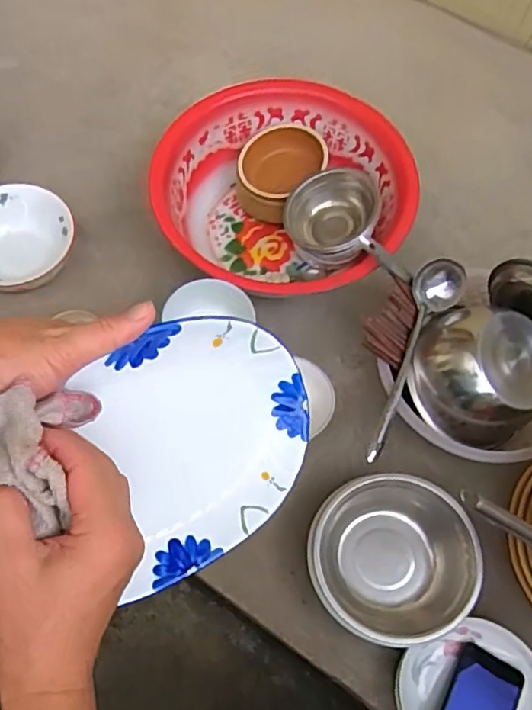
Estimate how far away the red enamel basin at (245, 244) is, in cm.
86.7
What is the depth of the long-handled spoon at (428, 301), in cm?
71.8
